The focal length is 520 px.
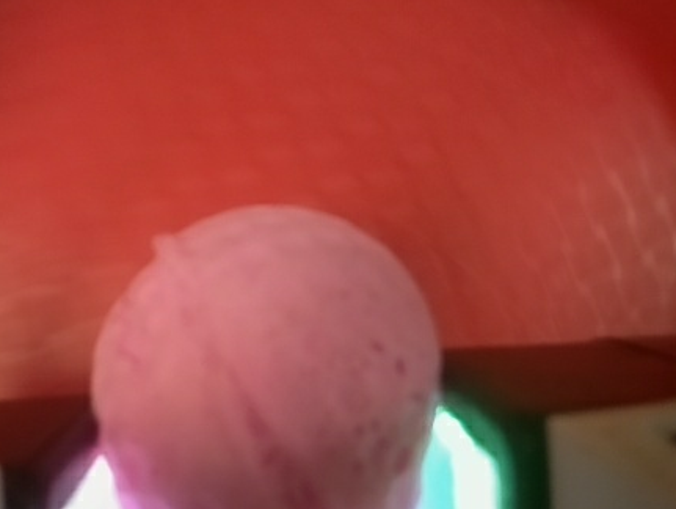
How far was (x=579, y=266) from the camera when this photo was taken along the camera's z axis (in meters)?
0.100

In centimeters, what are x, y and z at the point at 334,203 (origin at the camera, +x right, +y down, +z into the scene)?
(0.0, -0.9, 9.2)

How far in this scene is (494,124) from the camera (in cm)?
10.1

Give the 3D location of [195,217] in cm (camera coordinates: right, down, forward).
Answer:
(-2.4, -0.6, 8.6)

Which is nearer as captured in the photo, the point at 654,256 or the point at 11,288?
the point at 11,288

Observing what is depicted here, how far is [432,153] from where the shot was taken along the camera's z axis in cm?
9.7

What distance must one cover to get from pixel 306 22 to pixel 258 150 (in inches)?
1.07

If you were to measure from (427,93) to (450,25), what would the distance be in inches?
0.62

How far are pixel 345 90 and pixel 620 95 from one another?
57 mm

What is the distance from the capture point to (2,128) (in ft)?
0.266

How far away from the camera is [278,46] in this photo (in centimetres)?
9.4

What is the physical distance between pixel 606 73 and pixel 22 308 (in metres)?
0.119

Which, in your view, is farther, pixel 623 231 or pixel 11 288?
pixel 623 231

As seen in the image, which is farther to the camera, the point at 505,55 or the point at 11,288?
the point at 505,55

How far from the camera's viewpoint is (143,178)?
8.5 cm

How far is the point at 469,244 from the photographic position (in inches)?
3.78

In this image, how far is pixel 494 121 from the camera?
10.1cm

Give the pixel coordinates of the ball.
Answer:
[265, 379]
